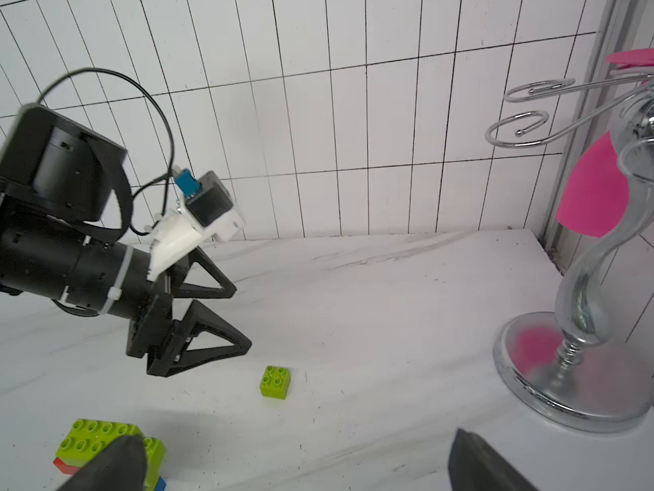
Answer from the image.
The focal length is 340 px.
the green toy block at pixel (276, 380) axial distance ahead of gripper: 26.4cm
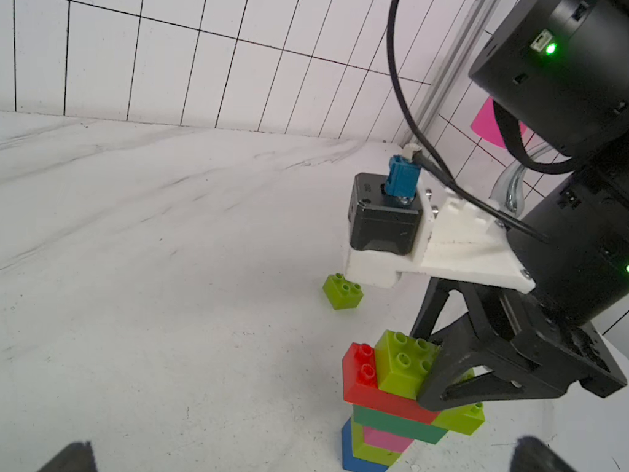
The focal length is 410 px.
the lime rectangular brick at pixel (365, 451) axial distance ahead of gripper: 13.2cm
